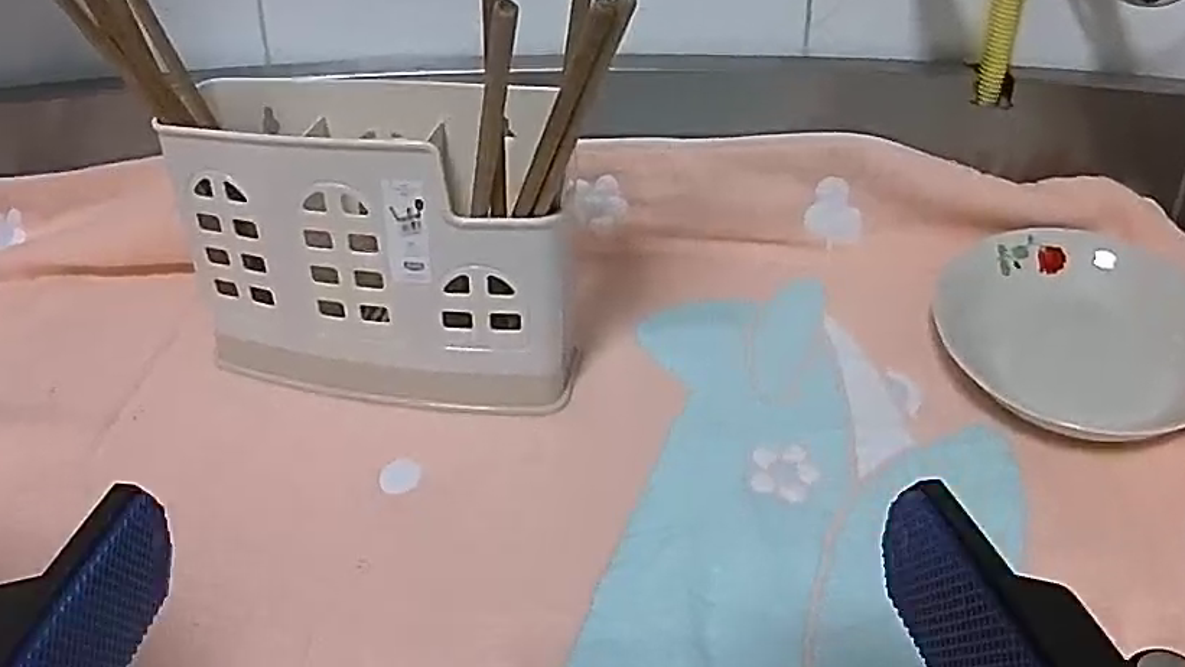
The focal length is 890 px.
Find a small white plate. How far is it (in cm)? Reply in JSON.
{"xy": [1096, 339], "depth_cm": 42.0}
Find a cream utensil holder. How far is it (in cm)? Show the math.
Location: (342, 273)
Endpoints: (364, 80), (364, 397)
Apparent size = 397 − 80 = 317 px
True size ≈ 15.6 cm
Distance from the camera = focal length × true size ÷ apparent size = 890 × 15.6 ÷ 317 = 43.8 cm
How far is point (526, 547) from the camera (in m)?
0.353
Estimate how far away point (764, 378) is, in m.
0.438
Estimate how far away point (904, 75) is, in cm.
49.0
